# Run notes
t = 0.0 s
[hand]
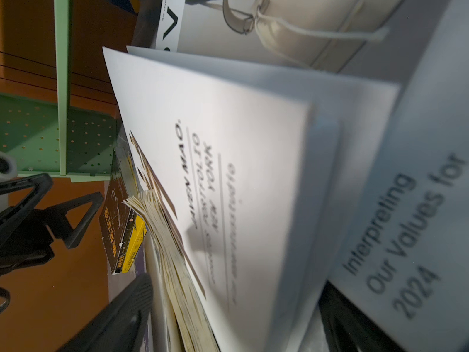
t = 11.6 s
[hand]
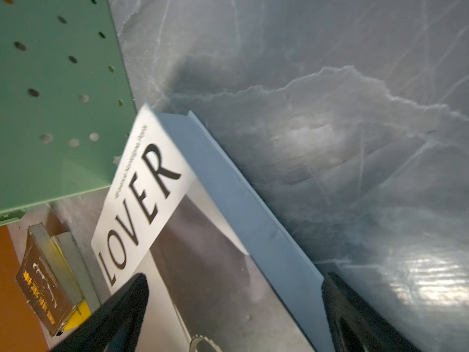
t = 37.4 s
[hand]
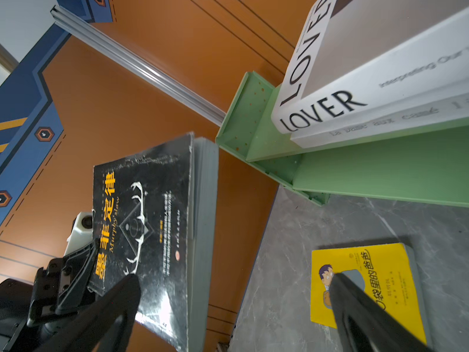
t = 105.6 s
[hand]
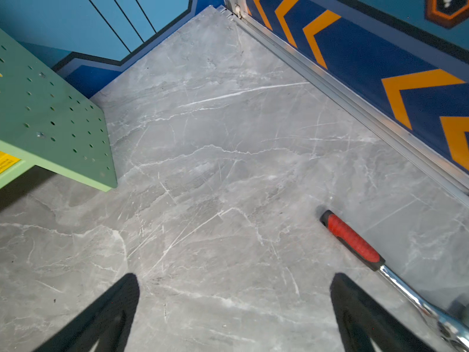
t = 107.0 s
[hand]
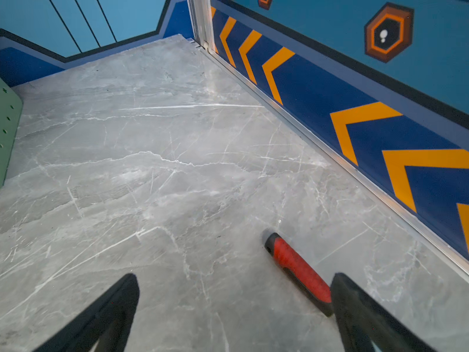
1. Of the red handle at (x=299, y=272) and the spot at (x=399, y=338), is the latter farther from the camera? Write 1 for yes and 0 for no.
0
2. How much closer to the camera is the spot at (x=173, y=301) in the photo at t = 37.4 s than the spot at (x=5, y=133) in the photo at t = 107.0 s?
12.7 cm
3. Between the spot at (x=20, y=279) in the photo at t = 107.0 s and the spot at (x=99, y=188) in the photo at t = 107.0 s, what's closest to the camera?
the spot at (x=20, y=279) in the photo at t = 107.0 s
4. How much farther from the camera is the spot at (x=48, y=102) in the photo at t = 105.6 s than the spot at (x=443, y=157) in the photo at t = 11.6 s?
19.1 cm
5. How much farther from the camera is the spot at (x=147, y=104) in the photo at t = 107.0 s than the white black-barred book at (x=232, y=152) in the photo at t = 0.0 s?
27.9 cm
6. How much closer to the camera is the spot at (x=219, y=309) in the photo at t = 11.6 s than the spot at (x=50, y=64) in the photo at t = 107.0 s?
27.1 cm
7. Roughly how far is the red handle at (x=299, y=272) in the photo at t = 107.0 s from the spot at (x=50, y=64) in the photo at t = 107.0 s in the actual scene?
around 55.8 cm
